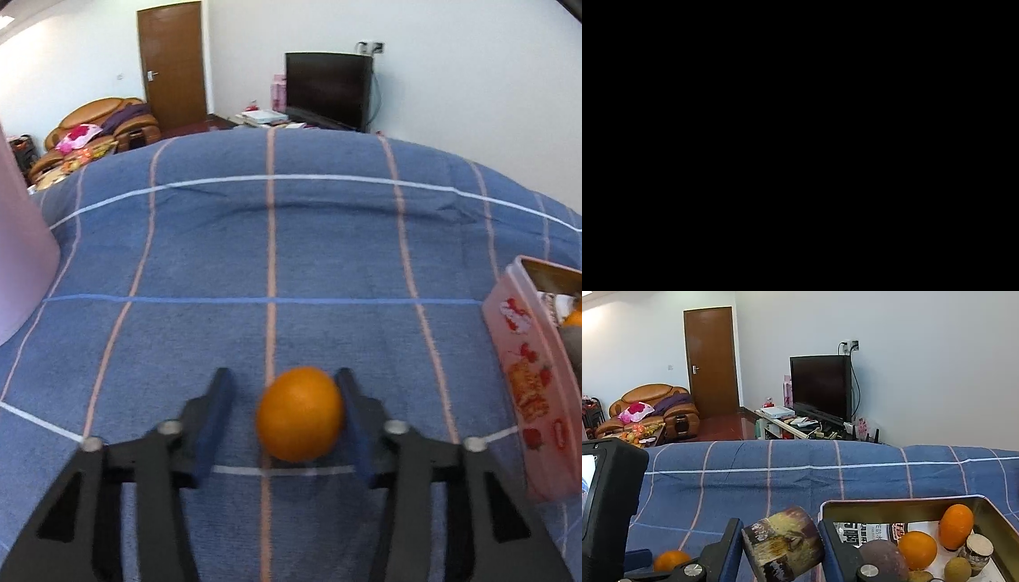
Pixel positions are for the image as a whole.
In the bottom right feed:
**Is the small printed jar seen at <782, 553> small enough across to fit a 5 cm opening?
1) Yes 2) No**
1)

**Camera-to-small printed jar seen at <782, 553> range?
1) 9.3 cm 2) 37.3 cm 3) 74.7 cm 4) 18.6 cm**
1)

